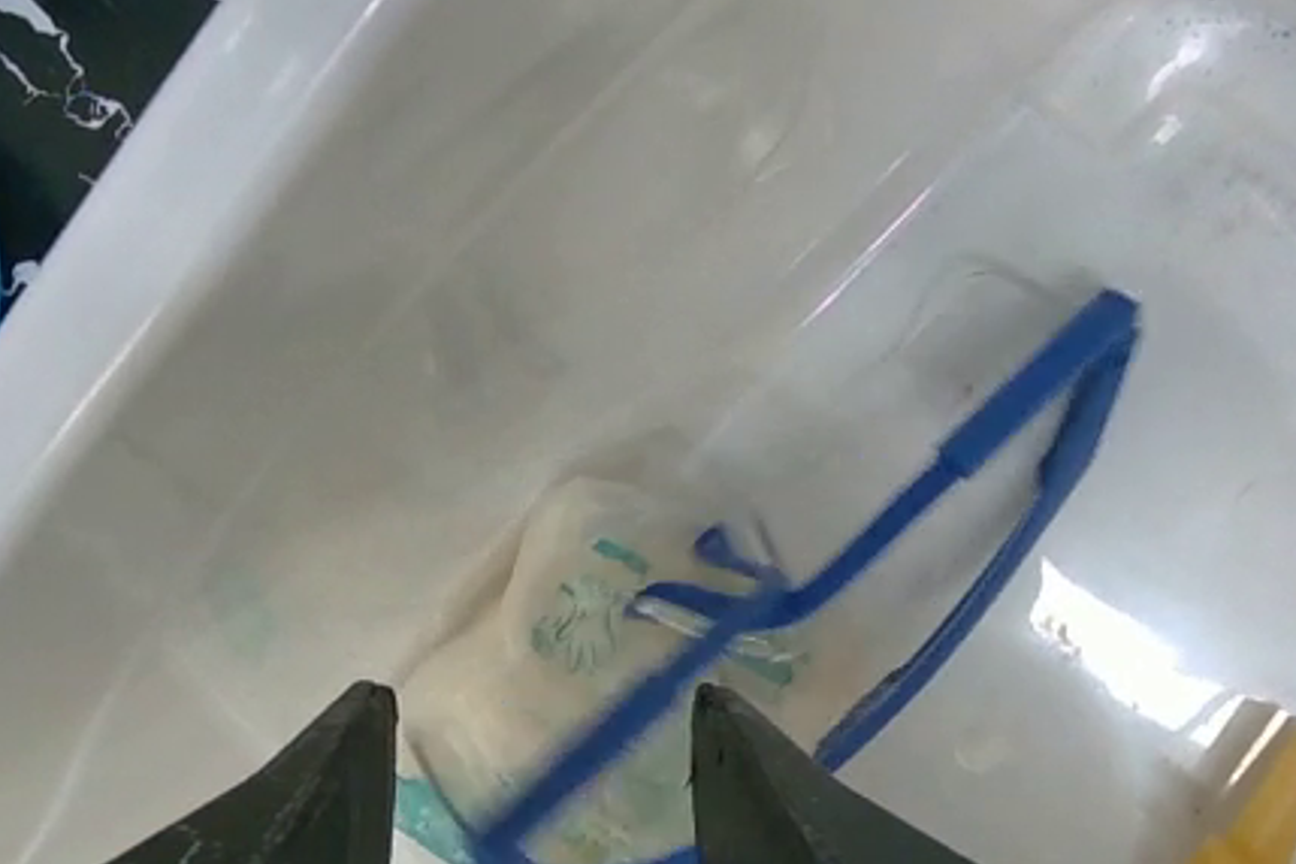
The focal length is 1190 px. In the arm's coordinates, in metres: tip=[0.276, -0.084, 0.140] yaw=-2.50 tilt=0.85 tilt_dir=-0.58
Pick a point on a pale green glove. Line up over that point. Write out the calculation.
Pale green glove: pixel (578, 632)
Spot straight below the gripper: (725, 624)
Offset right in the picture: about -0.024 m
Offset up in the picture: about 0.000 m
Picture right, in the arm's axes = (cos(yaw), sin(yaw)) = (cos(-2.50), sin(-2.50)) = (-0.801, -0.598)
Picture up, in the arm's axes = (-sin(yaw), cos(yaw)) = (0.598, -0.801)
Move = offset right * picture right + offset up * picture up = -0.024 * (-0.801, -0.598) + 0.000 * (0.598, -0.801) = (0.019, 0.014) m
Target = tip + move = (0.276, -0.084) + (0.019, 0.014) = (0.295, -0.070) m
Distance to move = sqrt(0.019^2 + 0.014^2) = 0.024 m
Lined up already (within 0.02 m)? 0.024 >= 0.02, so no
